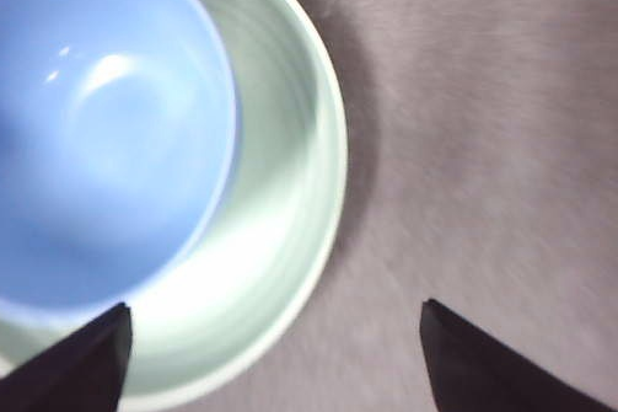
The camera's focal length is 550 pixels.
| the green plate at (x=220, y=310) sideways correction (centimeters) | left 2.4 |
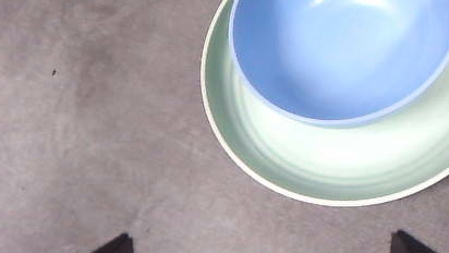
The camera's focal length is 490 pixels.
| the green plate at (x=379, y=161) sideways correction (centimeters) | right 7.4 |
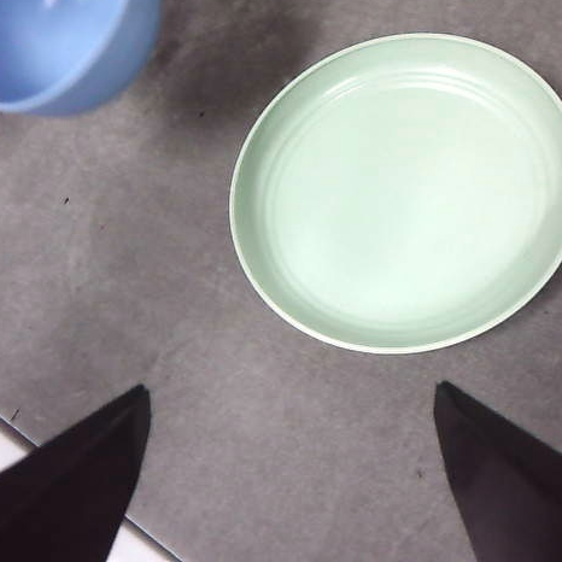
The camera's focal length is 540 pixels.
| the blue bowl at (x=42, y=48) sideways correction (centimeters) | left 16.4 |
